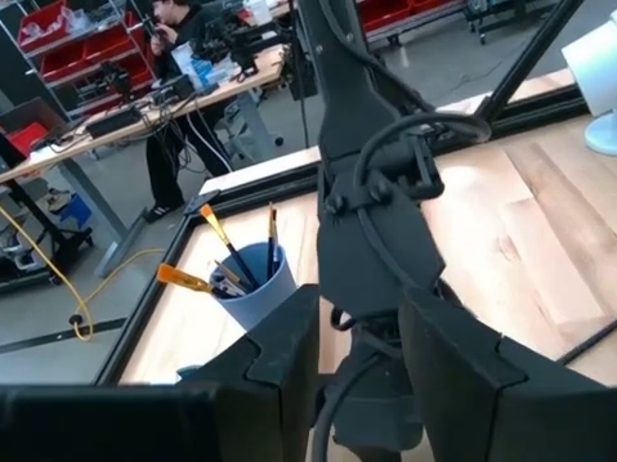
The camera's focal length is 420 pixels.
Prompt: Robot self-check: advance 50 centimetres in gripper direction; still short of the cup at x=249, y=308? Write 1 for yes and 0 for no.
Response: 0

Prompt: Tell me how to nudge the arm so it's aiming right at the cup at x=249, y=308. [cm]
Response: 7.8 to the left, then 13.8 down

